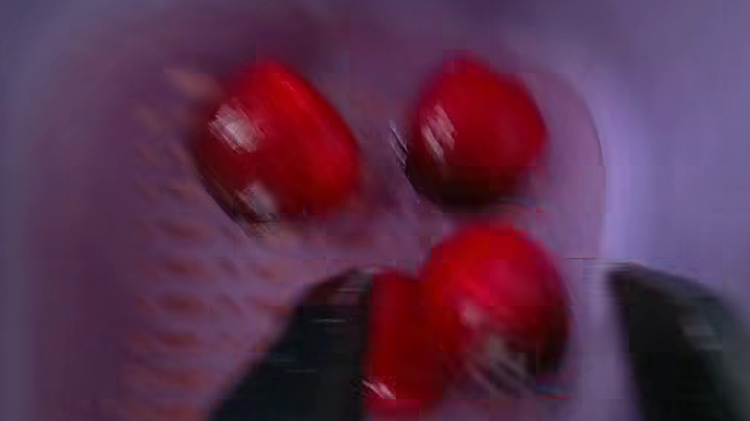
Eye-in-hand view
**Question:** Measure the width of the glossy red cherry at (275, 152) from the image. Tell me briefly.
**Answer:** The true width of the glossy red cherry at (275, 152) is 0.029 m.

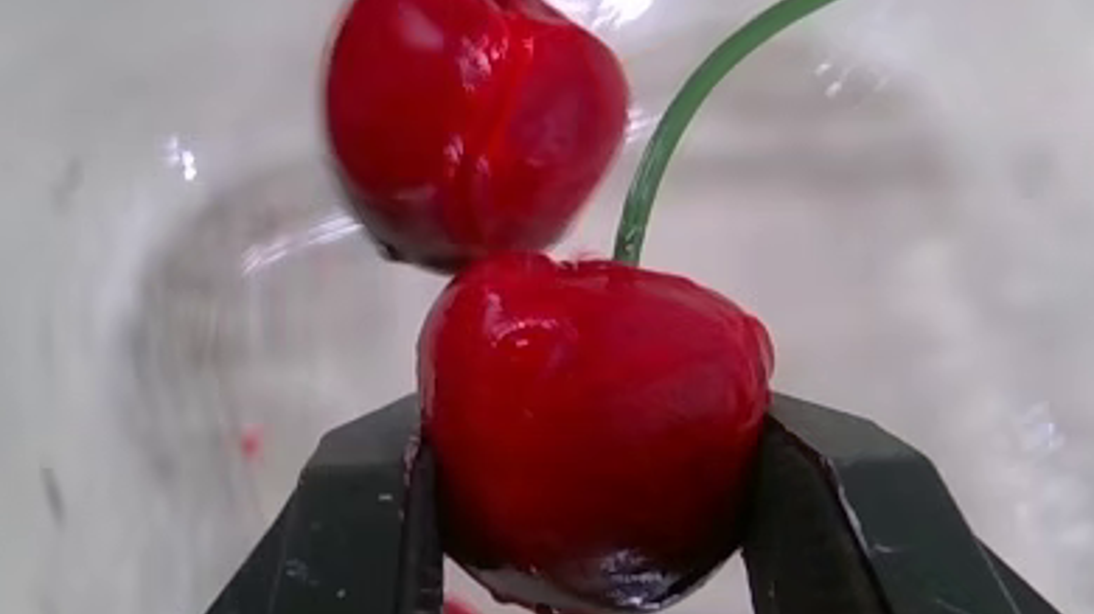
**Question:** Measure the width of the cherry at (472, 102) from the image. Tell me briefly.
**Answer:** The true width of the cherry at (472, 102) is 0.028 m.

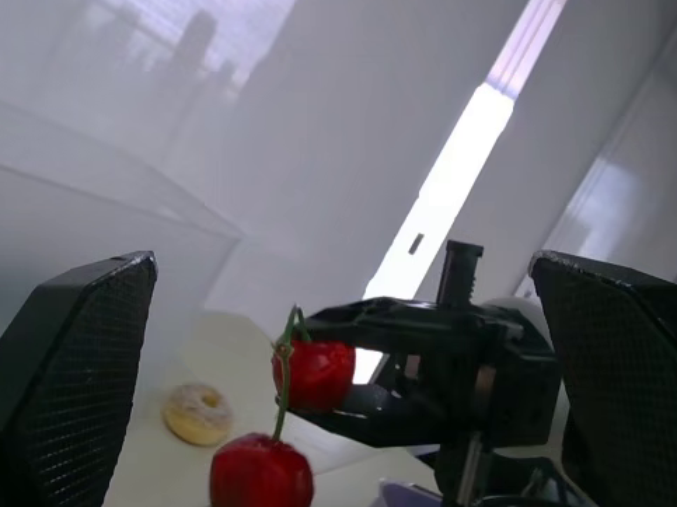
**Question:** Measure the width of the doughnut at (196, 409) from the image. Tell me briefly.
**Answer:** The true width of the doughnut at (196, 409) is 0.074 m.

